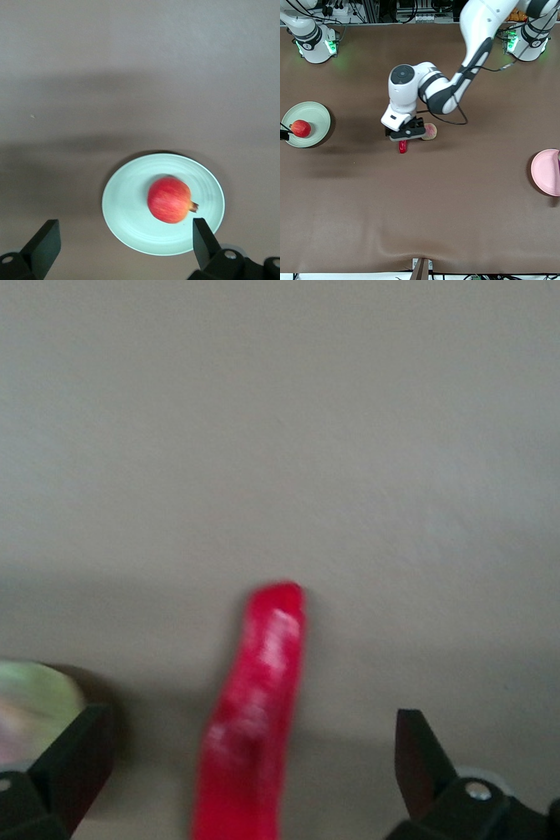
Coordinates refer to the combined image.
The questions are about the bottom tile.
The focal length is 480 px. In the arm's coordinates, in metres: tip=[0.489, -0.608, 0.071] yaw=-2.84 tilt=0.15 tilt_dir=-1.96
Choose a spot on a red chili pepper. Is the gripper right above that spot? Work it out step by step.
Red chili pepper: pixel (253, 717)
Spot straight below the gripper: (251, 701)
Offset right in the picture ≈ 0.001 m
Offset up in the picture ≈ -0.008 m
Picture right, in the arm's axes = (cos(yaw), sin(yaw)) = (cos(-2.84), sin(-2.84)) = (-0.955, -0.297)
Picture up, in the arm's axes = (-sin(yaw), cos(yaw)) = (0.297, -0.955)
Move = offset right * picture right + offset up * picture up = 0.001 * (-0.955, -0.297) + (-0.008) * (0.297, -0.955) = (-0.003, 0.007) m
Goal = tip + move = (0.489, -0.608) + (-0.003, 0.007) = (0.486, -0.601) m
Length of the move = sqrt((-0.003)^2 + 0.007^2) = 0.008 m
Lined up (within 0.02 m)? 0.008 < 0.02, so yes
